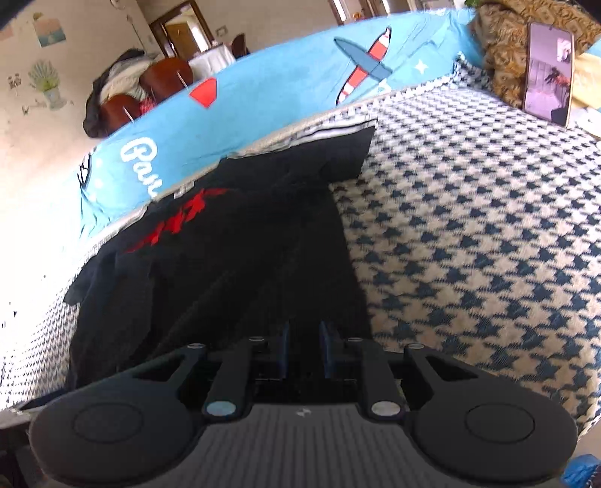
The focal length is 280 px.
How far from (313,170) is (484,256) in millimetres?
215

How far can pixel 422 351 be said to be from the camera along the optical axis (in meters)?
0.082

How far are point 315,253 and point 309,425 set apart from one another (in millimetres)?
181

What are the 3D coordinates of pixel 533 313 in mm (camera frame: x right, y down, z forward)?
(142, 33, 127)

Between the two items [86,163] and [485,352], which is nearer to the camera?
[485,352]

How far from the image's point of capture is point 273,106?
17.70 inches

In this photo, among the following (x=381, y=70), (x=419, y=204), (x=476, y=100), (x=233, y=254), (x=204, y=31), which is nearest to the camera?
(x=419, y=204)

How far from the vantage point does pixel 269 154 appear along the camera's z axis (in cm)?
39.2

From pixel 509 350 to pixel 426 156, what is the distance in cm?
22.1

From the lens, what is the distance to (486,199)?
0.199 meters

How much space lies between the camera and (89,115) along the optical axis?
4.094 ft

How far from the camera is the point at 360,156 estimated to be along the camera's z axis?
302 mm

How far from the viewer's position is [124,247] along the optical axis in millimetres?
386

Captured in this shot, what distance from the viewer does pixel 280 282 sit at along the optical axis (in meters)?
0.222

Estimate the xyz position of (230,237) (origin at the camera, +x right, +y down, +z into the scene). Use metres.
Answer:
(-0.076, -0.025, 0.286)

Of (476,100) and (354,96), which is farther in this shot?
(354,96)

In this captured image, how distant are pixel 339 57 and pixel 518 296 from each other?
0.491 meters
